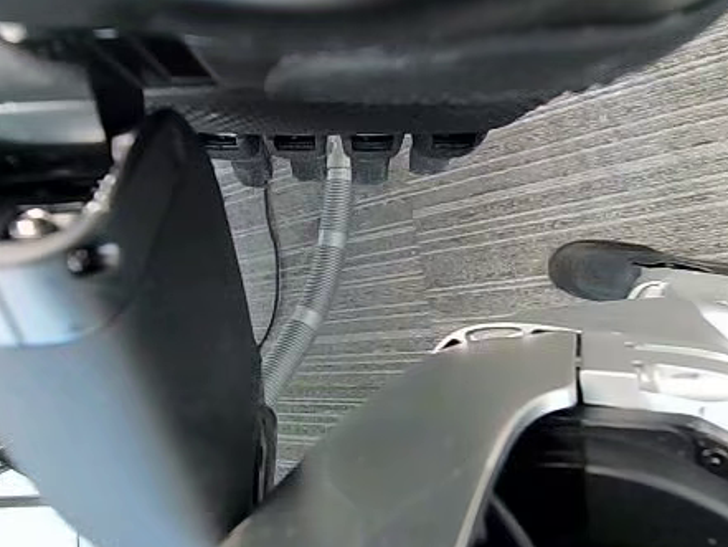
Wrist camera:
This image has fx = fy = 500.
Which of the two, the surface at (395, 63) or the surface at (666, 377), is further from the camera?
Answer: surface at (666, 377)
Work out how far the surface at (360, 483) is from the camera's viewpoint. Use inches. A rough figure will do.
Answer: 3
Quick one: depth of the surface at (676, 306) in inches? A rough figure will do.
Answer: 5
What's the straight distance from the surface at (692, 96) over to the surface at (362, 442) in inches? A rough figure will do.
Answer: 23
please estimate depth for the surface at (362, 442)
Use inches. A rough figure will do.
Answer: 3
